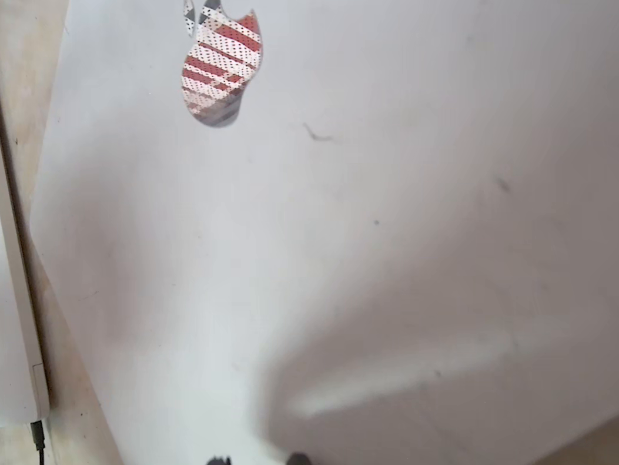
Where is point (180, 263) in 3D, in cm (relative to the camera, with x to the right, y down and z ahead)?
(-4.2, 1.0, 12.3)

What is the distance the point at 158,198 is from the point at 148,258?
0.069ft

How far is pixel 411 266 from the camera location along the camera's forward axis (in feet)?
0.257

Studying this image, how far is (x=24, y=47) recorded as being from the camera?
0.785ft

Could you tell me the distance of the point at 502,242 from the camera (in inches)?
2.74

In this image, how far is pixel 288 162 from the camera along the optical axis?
0.095m

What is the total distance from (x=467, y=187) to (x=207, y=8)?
85 mm

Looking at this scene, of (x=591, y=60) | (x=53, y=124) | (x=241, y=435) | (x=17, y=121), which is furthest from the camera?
(x=17, y=121)

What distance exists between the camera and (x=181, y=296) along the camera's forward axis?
0.123 m

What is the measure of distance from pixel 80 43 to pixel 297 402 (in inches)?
6.44

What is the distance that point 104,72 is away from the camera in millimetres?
151

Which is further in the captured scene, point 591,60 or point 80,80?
point 80,80

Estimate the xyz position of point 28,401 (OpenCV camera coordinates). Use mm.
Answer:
(-191, 107, 236)

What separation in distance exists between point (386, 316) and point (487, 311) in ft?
0.059

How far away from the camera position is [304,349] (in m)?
0.094

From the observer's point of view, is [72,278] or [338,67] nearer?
[338,67]

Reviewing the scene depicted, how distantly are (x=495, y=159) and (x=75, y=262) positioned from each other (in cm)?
18.1

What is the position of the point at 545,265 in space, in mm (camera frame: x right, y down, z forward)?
(36, 5, 67)

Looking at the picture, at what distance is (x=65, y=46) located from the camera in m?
0.173

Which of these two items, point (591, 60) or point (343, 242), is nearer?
point (591, 60)

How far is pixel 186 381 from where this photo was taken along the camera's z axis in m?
0.123

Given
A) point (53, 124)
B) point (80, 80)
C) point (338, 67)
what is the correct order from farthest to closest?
point (53, 124)
point (80, 80)
point (338, 67)

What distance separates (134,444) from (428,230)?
14.5cm
